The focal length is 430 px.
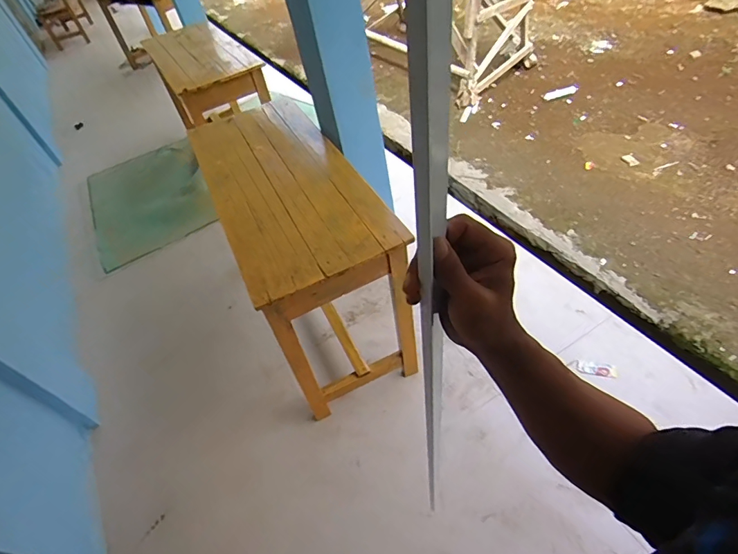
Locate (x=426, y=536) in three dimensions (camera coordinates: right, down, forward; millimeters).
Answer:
(177, 792, 1307)

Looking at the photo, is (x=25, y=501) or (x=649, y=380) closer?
(x=25, y=501)

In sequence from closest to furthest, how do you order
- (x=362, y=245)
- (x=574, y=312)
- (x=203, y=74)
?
(x=362, y=245) < (x=574, y=312) < (x=203, y=74)

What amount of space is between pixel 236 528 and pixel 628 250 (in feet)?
6.98

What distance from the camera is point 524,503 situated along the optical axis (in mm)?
1303

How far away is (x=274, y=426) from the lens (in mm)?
1565

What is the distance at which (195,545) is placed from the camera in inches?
52.18

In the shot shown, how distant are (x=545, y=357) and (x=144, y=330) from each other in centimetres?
204.7

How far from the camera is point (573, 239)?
2269 mm

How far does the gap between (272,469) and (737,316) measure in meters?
2.00

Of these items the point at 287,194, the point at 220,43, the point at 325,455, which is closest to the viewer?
the point at 287,194

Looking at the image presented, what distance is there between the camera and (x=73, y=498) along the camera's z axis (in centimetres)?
134.5

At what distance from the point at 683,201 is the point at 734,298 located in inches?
28.81

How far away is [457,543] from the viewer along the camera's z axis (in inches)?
50.77

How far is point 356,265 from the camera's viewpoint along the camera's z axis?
1113 mm

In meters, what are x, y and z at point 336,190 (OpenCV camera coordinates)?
(-0.102, -0.268, 1.322)

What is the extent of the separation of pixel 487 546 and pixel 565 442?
3.599 ft

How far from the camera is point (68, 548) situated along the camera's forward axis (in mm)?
1229

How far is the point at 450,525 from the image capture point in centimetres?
131.5

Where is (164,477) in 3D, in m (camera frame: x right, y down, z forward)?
(-0.701, 0.687, 1.466)

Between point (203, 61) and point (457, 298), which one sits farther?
point (203, 61)

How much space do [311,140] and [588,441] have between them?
140.1 cm

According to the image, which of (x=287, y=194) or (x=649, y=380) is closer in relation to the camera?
(x=287, y=194)
